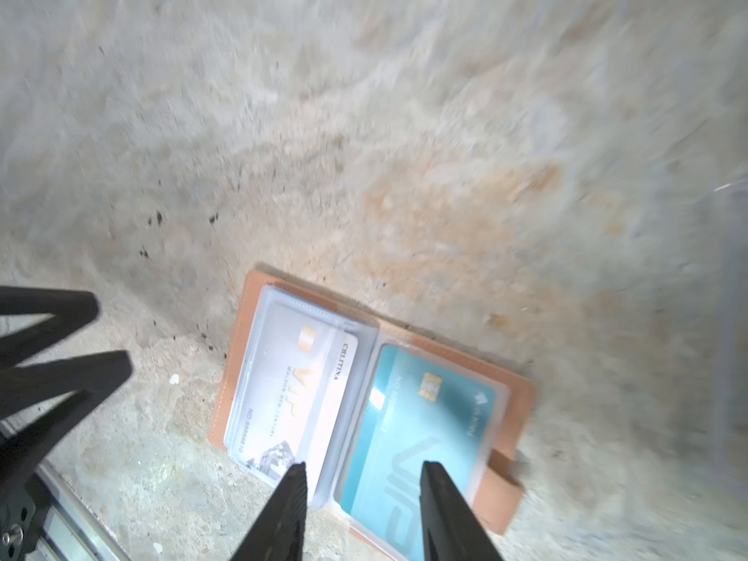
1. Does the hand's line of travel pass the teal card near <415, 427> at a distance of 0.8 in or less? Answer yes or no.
no
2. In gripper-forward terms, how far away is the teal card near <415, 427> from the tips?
The fingertips would draw even with the teal card near <415, 427> after a forward move of 1.9 in.
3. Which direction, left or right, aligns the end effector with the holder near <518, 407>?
To center on the holder near <518, 407>, the arm must translate right.
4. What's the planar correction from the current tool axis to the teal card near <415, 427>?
The sideways and vertical offset from the gripper's axis to the teal card near <415, 427> is 0.9 in to the right and 1.3 in down.
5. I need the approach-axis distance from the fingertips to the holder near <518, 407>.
The fingertips would draw even with the holder near <518, 407> after a forward move of 1.9 in.
